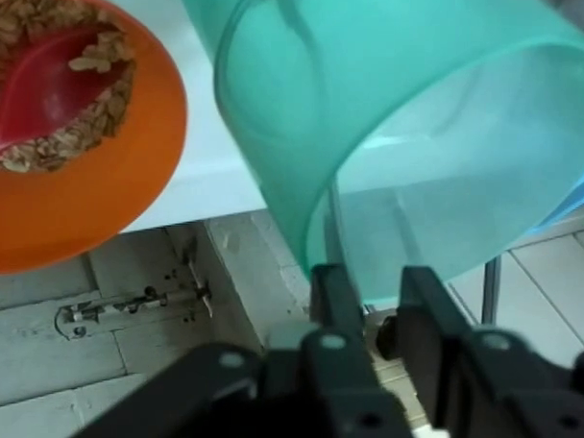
Which is the more distant of the surface at (322, 5) and the surface at (564, 422)? the surface at (322, 5)
Distance of the translucent teal plastic tumbler located at (393, 65) from the lens? About 14.6 cm from the camera.
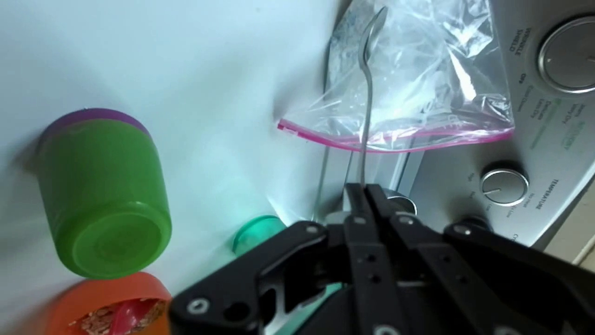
Which is the more distant of the surface at (469, 175) and the bag located at (427, 83)? the surface at (469, 175)
Distance of the surface at (413, 100) from the lens? About 31.6 cm from the camera.
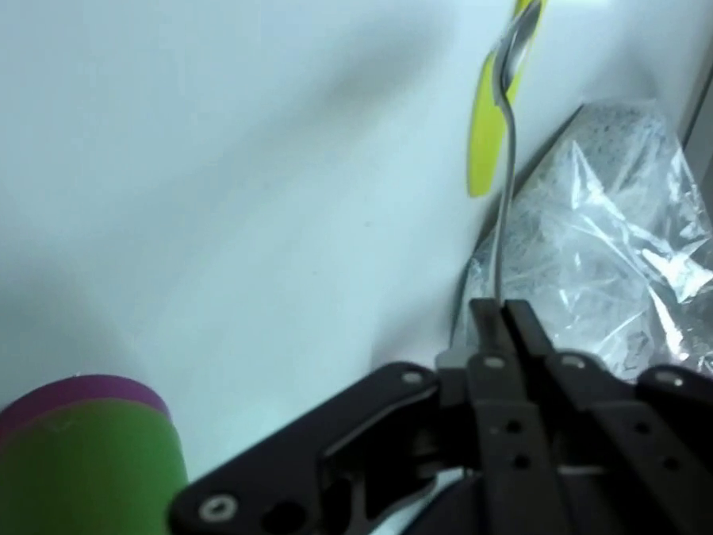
Distance of the plastic bag located at (602, 239) from the lens? About 31.7 cm from the camera.
